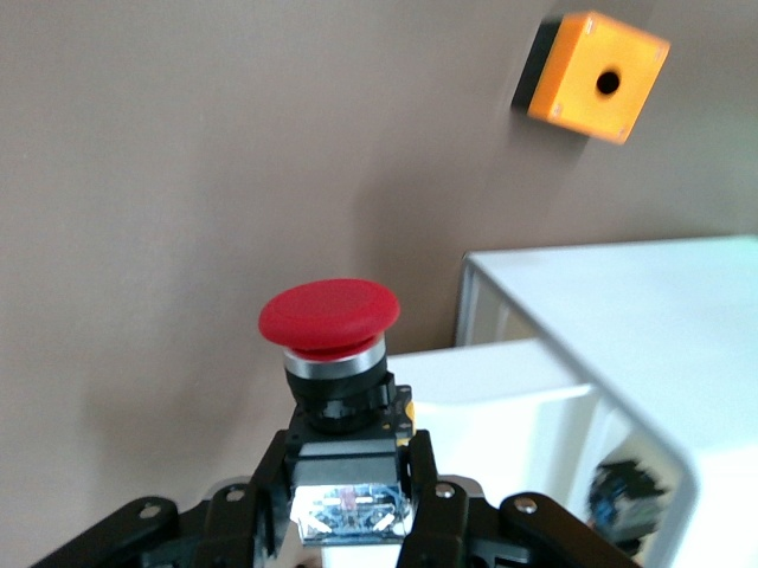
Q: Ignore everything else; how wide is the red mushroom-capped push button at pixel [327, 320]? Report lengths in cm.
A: roughly 3.8 cm
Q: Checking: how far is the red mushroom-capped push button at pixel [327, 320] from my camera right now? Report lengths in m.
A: roughly 0.122 m
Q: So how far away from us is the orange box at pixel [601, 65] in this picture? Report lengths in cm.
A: roughly 33.8 cm
